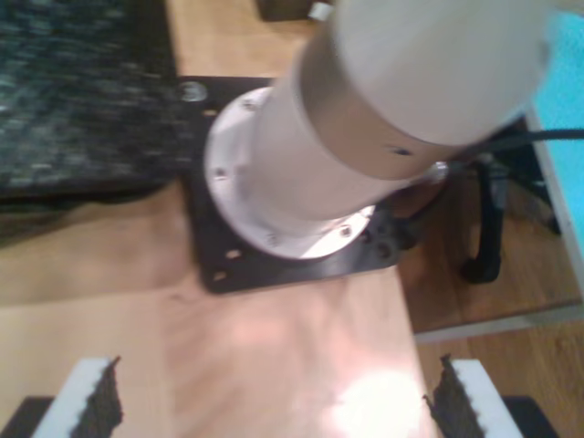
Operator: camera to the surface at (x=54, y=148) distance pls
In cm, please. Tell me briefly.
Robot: Roughly 23.1 centimeters.
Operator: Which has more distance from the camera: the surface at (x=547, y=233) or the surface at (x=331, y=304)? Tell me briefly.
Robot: Probably the surface at (x=547, y=233).
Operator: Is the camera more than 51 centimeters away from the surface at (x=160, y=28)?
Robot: nope
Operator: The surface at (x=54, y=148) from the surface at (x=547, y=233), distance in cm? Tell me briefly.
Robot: 152.2 centimeters
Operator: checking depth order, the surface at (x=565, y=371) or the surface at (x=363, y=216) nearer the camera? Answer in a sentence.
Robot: The surface at (x=363, y=216) is closest.
